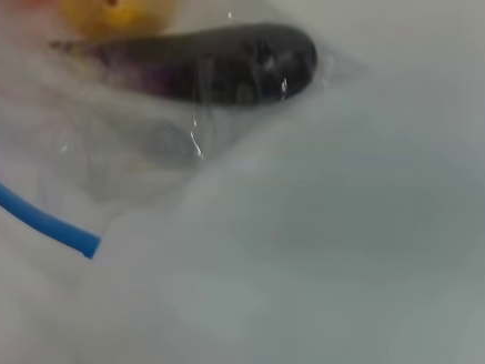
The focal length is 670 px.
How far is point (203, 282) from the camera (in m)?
0.39
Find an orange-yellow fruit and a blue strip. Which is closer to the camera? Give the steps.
Orange-yellow fruit: pixel (99, 19), depth: about 45.6 cm
Blue strip: pixel (87, 243), depth: about 30.2 cm
Compare the depths: 30.2 < 45.6
Closer to the camera: blue strip
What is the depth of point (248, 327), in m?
0.38
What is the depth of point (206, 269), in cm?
39.7
